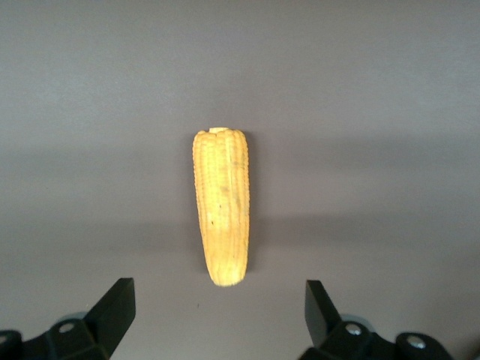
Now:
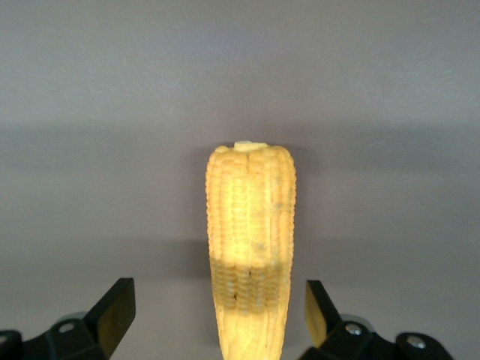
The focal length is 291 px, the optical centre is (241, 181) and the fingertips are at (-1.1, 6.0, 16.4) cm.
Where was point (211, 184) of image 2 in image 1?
[195, 153]
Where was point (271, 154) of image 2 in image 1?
[229, 133]
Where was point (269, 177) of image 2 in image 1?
[228, 146]
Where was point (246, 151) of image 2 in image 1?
[215, 132]
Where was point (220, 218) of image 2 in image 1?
[201, 173]
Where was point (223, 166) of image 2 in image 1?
[202, 141]
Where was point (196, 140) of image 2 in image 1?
[186, 129]
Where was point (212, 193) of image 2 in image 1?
[196, 158]
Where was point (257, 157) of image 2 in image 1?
[221, 135]
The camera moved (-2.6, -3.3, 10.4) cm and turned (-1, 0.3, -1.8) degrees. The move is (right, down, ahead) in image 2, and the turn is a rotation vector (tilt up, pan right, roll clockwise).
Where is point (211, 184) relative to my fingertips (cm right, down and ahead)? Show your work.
Same point in image 1: (195, 153)
Lens distortion: small
Without the rotation = (195, 153) rotated by (1, -0.3, 1.8) degrees = (194, 146)
Parallax in y = 146 − 184 = -38 px
Pixels from centre = 146 − 181 = -35 px
Depth = (focal length × move down − pixels from centre × move ahead) ÷ parallax = (291 × (-3.3) − (-35) × 10.4) ÷ (-38) = (-960.3 − (-364)) ÷ (-38) = -596.3 ÷ (-38) = 15.7 cm
Right of the camera = (x − centre x) × depth ÷ focal length = (211 − 241) × 15.7 ÷ 291 = -1.6 cm
Down from the camera = (y − centre y) × depth ÷ focal length = (184 − 181) × 15.7 ÷ 291 = 0.2 cm
From the fingertips = (right, down, depth) − fingertips = (-1.6, 0.2, 15.7) − (-1.1, 6.0, 16.4) = (-0.5, -5.8, -0.7) cm
Between the fingers? no
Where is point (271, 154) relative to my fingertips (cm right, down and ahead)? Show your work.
Same point in image 1: (229, 133)
Lens distortion: small
Without the rotation = (229, 133) rotated by (1, -0.3, 1.8) degrees = (229, 127)
Parallax in x = 229 − 271 = -42 px
Pixels from centre = 229 − 241 = -12 px
Depth = (focal length × move right − pixels from centre × move ahead) ÷ parallax = (291 × (-2.6) − (-12) × 10.4) ÷ (-42) = (-756.6 − (-124.8)) ÷ (-42) = -631.8 ÷ (-42) = 15.0 cm
Right of the camera = (x − centre x) × depth ÷ focal length = (271 − 241) × 15.0 ÷ 291 = 1.5 cm
Down from the camera = (y − centre y) × depth ÷ focal length = (154 − 181) × 15.0 ÷ 291 = -1.4 cm
From the fingertips = (right, down, depth) − fingertips = (1.5, -1.4, 15.0) − (-1.1, 6.0, 16.4) = (2.6, -7.4, -1.4) cm
Between the fingers? no
